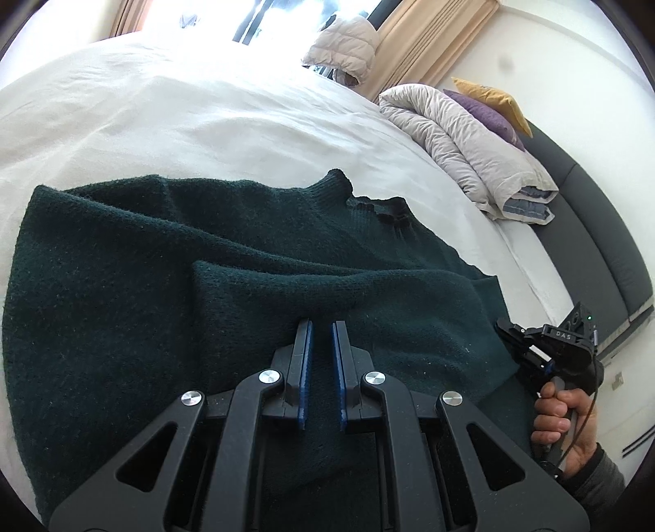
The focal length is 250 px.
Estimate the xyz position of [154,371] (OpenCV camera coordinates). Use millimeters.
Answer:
(-60, 39, 71)

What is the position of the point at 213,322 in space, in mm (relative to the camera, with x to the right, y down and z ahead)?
(-42, 23, 90)

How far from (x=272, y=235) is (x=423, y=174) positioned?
1.687ft

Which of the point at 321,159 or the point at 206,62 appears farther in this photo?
the point at 206,62

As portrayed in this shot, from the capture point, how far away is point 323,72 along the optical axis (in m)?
1.62

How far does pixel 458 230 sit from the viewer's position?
0.41 meters

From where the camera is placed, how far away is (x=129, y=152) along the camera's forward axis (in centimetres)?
12.5

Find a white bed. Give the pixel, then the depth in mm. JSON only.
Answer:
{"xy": [205, 123], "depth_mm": 195}

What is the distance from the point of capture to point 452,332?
0.594 feet

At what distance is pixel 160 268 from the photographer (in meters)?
0.09

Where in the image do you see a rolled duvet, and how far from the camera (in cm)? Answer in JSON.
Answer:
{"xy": [463, 143], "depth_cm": 83.7}

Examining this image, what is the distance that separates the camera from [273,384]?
7.2 centimetres

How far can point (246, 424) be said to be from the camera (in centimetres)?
5.4

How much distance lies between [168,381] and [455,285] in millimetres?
228

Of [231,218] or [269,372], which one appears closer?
[269,372]

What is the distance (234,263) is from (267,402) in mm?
68

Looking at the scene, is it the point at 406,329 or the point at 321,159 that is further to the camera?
the point at 321,159

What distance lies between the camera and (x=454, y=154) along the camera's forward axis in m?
0.89

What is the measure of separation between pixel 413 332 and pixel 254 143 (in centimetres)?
20.9
